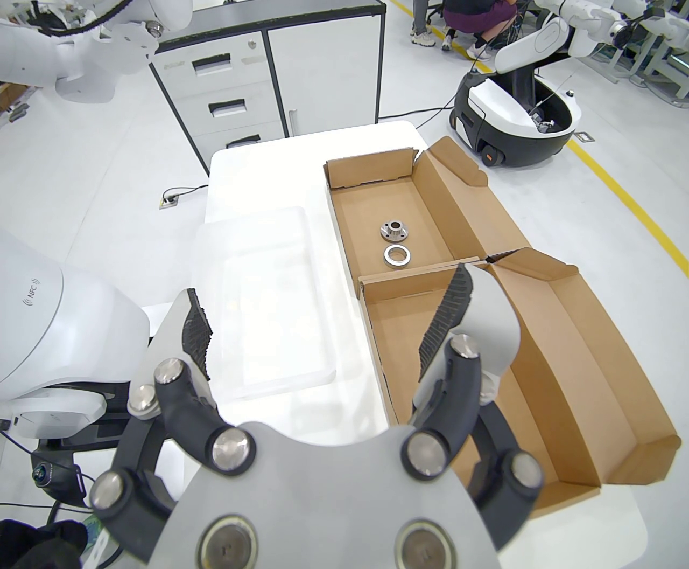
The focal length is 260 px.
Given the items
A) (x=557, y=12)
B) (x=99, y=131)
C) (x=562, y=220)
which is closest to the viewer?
(x=557, y=12)

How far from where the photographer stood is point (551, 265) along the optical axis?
46.0 centimetres

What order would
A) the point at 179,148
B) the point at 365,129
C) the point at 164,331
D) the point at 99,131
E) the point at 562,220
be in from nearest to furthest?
the point at 164,331
the point at 365,129
the point at 562,220
the point at 179,148
the point at 99,131

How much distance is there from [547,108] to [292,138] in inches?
68.14

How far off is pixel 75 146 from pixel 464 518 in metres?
3.193

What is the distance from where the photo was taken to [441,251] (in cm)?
50.8

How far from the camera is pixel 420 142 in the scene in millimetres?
700

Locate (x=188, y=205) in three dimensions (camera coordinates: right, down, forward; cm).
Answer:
(-89.2, -42.8, 161.2)

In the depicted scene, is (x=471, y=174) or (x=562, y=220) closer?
(x=471, y=174)

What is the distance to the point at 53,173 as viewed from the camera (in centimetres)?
191.6

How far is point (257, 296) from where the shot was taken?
487 millimetres

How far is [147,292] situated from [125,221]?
594 mm

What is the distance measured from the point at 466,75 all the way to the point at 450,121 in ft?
0.924

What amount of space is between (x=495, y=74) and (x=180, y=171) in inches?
86.36

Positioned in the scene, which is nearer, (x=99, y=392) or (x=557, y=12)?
(x=99, y=392)

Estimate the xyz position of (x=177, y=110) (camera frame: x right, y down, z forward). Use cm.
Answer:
(-54.0, -57.8, 89.6)

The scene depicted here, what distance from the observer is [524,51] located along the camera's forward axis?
1270 mm

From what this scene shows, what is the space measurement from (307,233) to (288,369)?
0.897ft

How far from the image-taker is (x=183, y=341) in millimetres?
93

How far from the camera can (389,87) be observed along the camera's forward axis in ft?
7.401

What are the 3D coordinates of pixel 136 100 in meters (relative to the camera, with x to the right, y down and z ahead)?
(-1.874, -1.686, 2.417)

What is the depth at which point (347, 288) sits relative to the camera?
482 millimetres

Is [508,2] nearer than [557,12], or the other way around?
[557,12]
